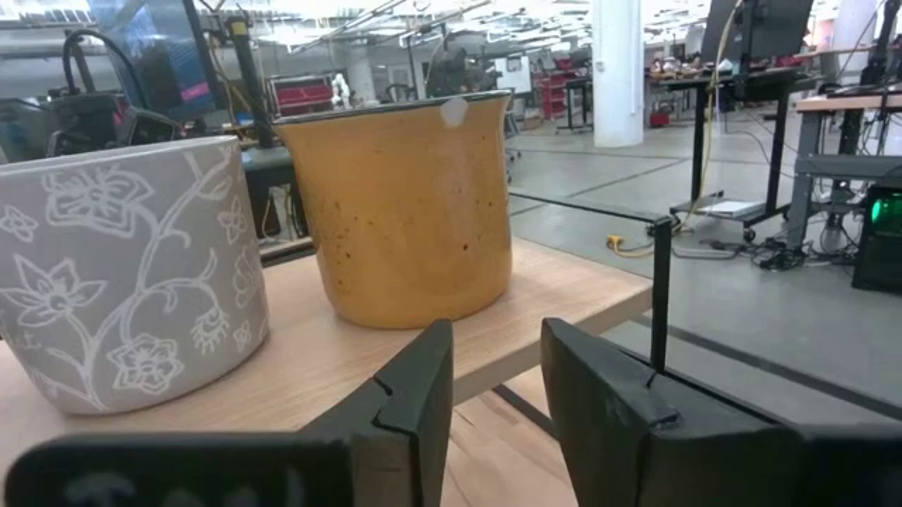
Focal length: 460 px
How far forward along the approach axis does the yellow-orange mug at column 402, row 211 sit relative to the gripper's fingertips?
Answer:
8.7 centimetres
Calculate the tool-frame translation, excluding approach, that aligns the gripper with the yellow-orange mug at column 402, row 211.
Answer:
left by 3.1 centimetres; up by 0.7 centimetres
